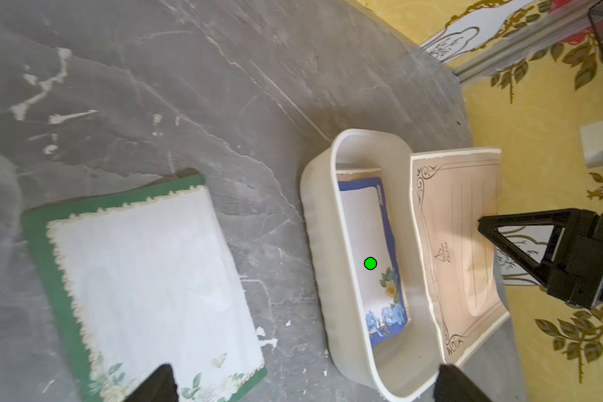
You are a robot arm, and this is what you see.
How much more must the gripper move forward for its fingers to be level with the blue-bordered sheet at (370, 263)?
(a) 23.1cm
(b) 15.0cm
a

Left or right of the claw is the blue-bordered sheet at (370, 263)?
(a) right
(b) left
a

